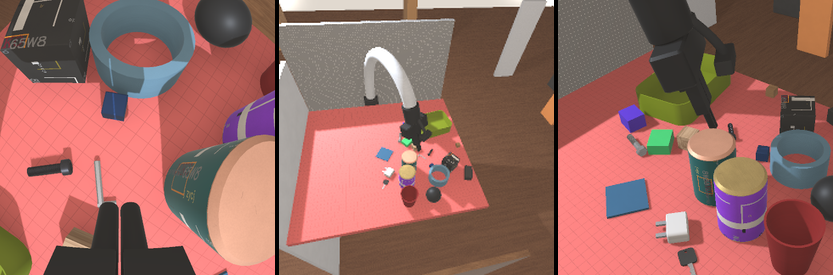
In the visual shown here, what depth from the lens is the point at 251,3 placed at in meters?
0.354

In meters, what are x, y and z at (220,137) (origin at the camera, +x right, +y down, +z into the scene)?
(0.090, 0.000, 0.202)

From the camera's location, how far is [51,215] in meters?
0.177

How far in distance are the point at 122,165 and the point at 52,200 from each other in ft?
0.265

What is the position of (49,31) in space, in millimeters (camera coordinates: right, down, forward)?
(-66, -82, 127)

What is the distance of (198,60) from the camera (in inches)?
8.42

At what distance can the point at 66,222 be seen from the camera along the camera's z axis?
178 mm

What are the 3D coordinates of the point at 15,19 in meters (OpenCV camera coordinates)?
(-0.104, -0.104, 0.127)

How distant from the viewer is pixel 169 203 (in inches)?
6.67

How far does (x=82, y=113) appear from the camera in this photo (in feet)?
0.638

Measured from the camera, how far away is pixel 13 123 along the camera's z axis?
0.613 feet

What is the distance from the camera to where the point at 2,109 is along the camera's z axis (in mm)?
188

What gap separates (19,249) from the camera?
0.513 ft

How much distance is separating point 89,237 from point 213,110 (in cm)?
18.4
